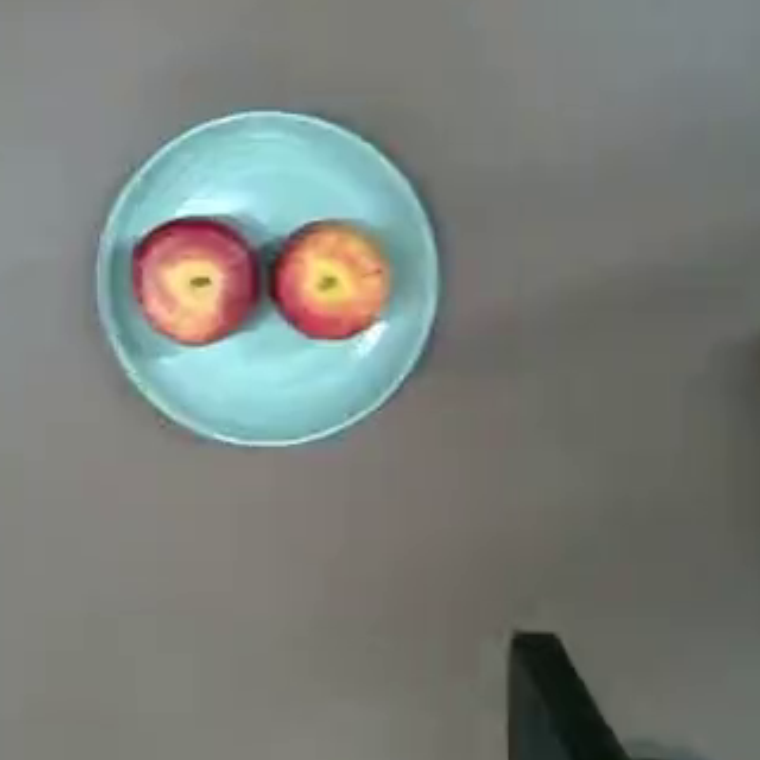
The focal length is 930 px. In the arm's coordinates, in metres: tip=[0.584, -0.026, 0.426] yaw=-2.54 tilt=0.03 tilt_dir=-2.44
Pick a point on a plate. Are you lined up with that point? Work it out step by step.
Plate: at (271, 393)
Where the gripper would land: (272, 346)
Offset right in the picture ≈ 0.000 m
Offset up in the picture ≈ -0.029 m
Picture right, in the arm's axes = (cos(yaw), sin(yaw)) = (cos(-2.54), sin(-2.54)) = (-0.824, -0.566)
Picture up, in the arm's axes = (-sin(yaw), cos(yaw)) = (0.566, -0.824)
Move = offset right × picture right + offset up × picture up = 0.000 × (-0.824, -0.566) + (-0.029) × (0.566, -0.824) = (-0.016, 0.024) m
Goal = tip + move = (0.584, -0.026) + (-0.016, 0.024) = (0.568, -0.002) m
Distance to move = √((-0.016)² + 0.024²) = 0.029 m
Lined up (within 0.02 m)? 0.029 ≥ 0.02, so no
